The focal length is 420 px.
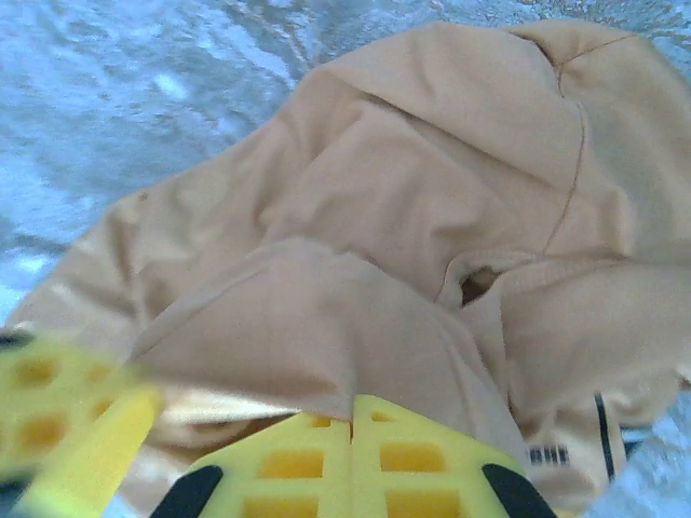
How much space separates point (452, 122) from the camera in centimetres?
19.5

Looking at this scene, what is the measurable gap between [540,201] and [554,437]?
11.6cm

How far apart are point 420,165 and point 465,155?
0.022 m

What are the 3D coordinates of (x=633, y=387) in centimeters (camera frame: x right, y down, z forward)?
(12.7, 5.7, 18.6)

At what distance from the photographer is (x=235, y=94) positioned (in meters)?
0.273

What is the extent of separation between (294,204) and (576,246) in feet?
0.464

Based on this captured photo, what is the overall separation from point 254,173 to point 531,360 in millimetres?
181

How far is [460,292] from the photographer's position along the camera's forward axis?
0.200 metres

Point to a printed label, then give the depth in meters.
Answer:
(549, 454), 0.205 meters

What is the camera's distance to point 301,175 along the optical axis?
0.228 m

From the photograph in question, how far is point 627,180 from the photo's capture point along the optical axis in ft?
0.587

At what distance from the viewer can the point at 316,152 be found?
0.238 meters

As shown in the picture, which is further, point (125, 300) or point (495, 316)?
point (125, 300)

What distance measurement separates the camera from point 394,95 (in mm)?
207

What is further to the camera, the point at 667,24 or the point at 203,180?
the point at 203,180

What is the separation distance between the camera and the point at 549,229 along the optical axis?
0.654 ft

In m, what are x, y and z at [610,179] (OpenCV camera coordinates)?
(0.112, -0.034, 0.177)

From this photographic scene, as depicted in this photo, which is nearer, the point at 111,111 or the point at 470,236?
the point at 470,236
